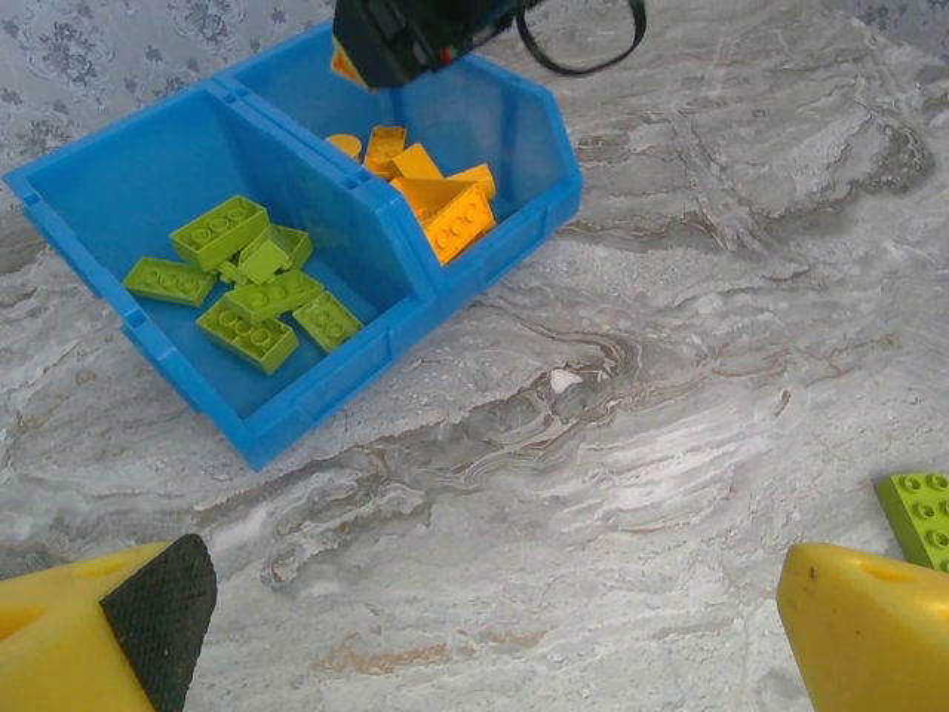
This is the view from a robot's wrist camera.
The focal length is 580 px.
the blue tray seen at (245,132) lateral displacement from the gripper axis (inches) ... left: 7
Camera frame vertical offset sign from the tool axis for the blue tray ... up
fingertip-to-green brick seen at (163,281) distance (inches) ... 17
